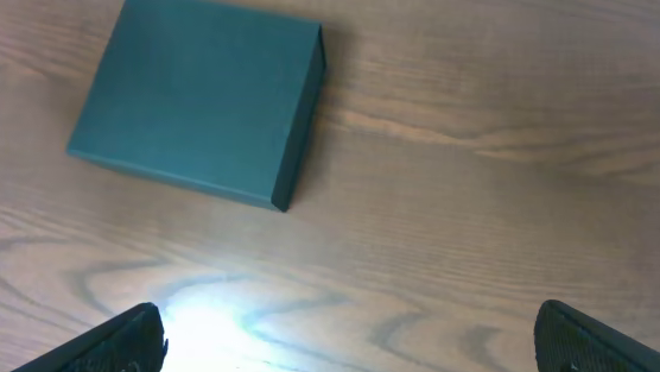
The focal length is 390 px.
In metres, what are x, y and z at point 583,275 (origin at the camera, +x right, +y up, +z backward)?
(0.266, -0.093, -0.391)

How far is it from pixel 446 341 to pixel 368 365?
84 millimetres

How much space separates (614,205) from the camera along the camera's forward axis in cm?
40.3

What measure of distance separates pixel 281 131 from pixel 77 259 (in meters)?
0.278

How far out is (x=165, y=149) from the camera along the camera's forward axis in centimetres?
35.9

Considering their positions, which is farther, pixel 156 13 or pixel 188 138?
pixel 156 13

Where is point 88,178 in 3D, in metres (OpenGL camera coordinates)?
(-0.276, 0.008, -0.448)

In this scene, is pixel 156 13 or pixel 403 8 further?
pixel 403 8

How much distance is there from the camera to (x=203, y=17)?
384 millimetres

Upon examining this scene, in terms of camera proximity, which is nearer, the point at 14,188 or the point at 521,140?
the point at 521,140

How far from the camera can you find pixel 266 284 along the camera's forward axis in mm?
411

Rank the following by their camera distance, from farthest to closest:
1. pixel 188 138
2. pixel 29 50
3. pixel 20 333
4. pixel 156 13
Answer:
pixel 29 50, pixel 20 333, pixel 156 13, pixel 188 138

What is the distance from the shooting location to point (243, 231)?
1.392 ft

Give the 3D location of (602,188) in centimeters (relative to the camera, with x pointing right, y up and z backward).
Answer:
(29.8, -0.3, -40.7)

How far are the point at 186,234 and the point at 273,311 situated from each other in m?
0.128

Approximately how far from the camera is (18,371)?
0.211 feet

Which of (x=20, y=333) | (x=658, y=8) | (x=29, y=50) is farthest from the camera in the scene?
(x=29, y=50)

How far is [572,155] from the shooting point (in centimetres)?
41.7

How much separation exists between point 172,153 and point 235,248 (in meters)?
0.123

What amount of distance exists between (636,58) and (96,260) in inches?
25.82

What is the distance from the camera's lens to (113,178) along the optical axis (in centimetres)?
44.6

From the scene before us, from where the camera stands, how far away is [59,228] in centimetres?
43.8

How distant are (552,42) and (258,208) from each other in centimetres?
39.4
